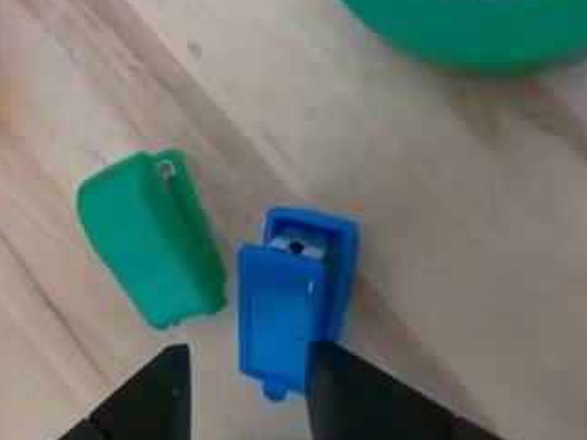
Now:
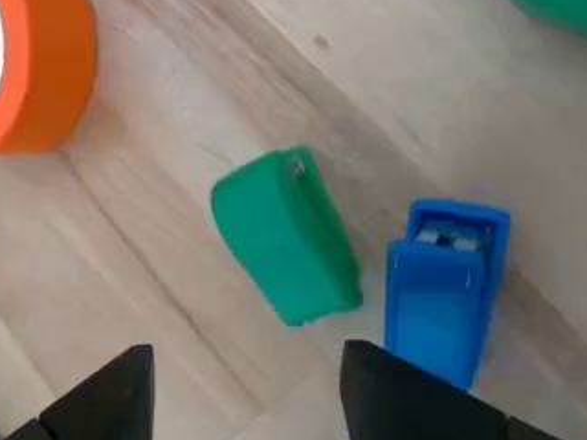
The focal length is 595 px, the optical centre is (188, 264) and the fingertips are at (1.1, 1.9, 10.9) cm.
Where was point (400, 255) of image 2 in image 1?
[250, 260]
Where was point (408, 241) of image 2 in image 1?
[260, 246]
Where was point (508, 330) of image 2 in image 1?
[358, 337]
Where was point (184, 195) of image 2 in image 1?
[60, 193]
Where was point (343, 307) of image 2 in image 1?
[205, 310]
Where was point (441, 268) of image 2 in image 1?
[288, 274]
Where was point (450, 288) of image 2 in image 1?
[298, 294]
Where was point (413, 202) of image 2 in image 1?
[270, 209]
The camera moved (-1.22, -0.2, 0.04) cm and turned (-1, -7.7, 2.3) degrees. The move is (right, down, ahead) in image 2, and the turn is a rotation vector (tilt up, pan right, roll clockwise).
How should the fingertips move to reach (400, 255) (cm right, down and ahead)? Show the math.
Same point in image 1: (250, 260)
Lens distortion: small
With the camera's turn undone = (250, 260) rotated by (1, 7.7, -2.3) degrees = (332, 245)
Shift in x = 332 - 400 = -68 px
Pixels from centre = 332 - 188 = 144 px
Depth = (focal length * move right - pixels from centre * move ahead) / shift = (595 * (-1.22) - 144 * 0.04) / (-68) = (-725.9 - 5.76) / (-68) = -731.66 / (-68) = 10.8 cm
Right of the camera = (x - centre x) * depth / focal length = (400 - 188) * 10.8 / 595 = 3.8 cm
Down from the camera = (y - centre y) * depth / focal length = (255 - 264) * 10.8 / 595 = -0.2 cm
From the fingertips = (right, down, depth) - fingertips = (3.8, -0.2, 10.8) - (1.1, 1.9, 10.9) = (2.7, -2.1, -0.1) cm
Between the fingers? no
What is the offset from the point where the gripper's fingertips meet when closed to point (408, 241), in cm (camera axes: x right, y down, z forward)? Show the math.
Same point in image 1: (260, 246)
Lens distortion: small
With the camera's turn undone = (260, 246) rotated by (1, 7.7, -2.3) degrees = (342, 230)
Shift in x = 342 - 408 = -66 px
Pixels from centre = 342 - 188 = 154 px
Depth = (focal length * move right - pixels from centre * move ahead) / shift = (595 * (-1.22) - 154 * 0.04) / (-66) = (-725.9 - 6.16) / (-66) = -732.06 / (-66) = 11.1 cm
Right of the camera = (x - centre x) * depth / focal length = (408 - 188) * 11.1 / 595 = 4.1 cm
Down from the camera = (y - centre y) * depth / focal length = (241 - 264) * 11.1 / 595 = -0.4 cm
From the fingertips = (right, down, depth) - fingertips = (4.1, -0.4, 11.1) - (1.1, 1.9, 10.9) = (3.0, -2.3, 0.2) cm
Between the fingers? no
